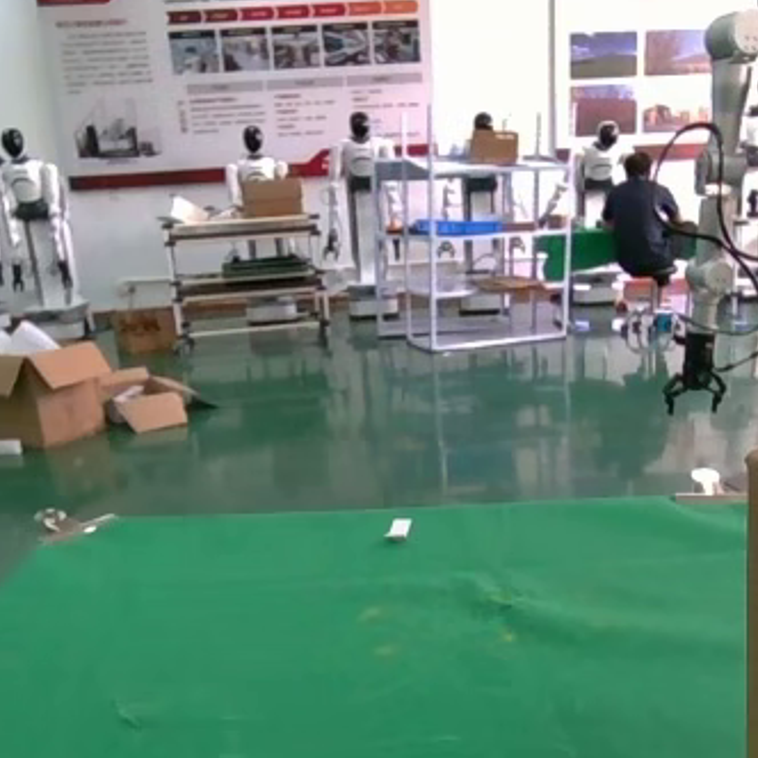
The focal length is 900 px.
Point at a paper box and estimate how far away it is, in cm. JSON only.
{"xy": [268, 195], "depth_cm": 543.0}
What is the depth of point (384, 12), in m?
5.970
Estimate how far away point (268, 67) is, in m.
6.020
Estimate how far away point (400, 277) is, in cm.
553.9
